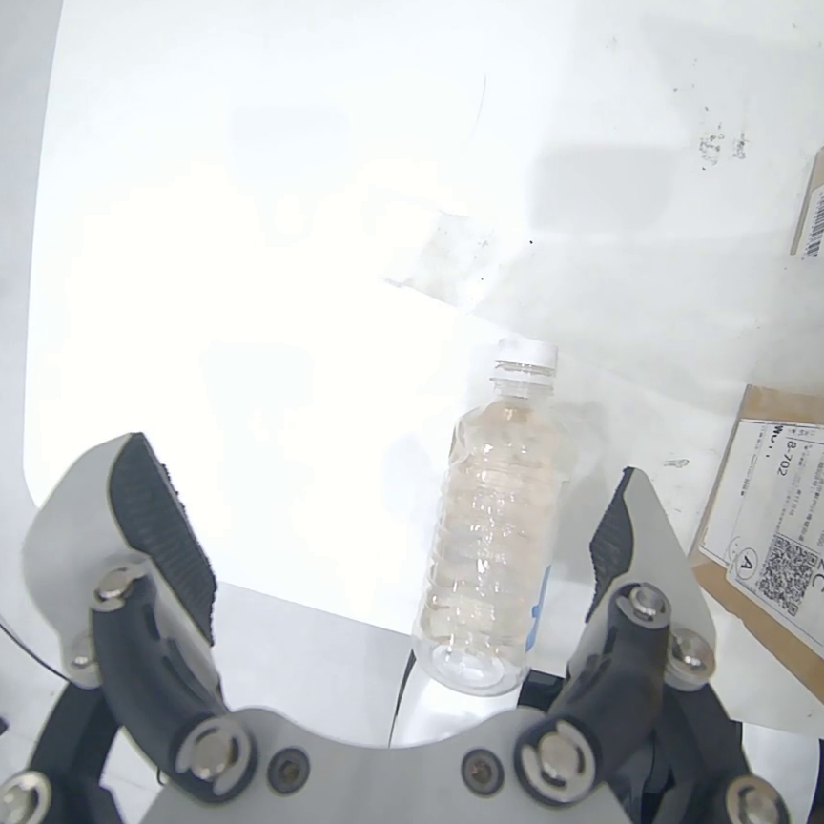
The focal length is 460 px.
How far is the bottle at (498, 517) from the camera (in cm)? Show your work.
Actual size ~ 17.9 cm
Edges: (464, 691), (534, 341)
Apparent size = sqrt((534 - 464)**2 + (691 - 341)**2) = 357 px
Distance = focal length * actual size / apparent size = 460 * 17.9 / 357 = 23.1 cm
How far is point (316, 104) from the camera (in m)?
0.252
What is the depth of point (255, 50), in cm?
25.2
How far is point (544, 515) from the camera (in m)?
0.222
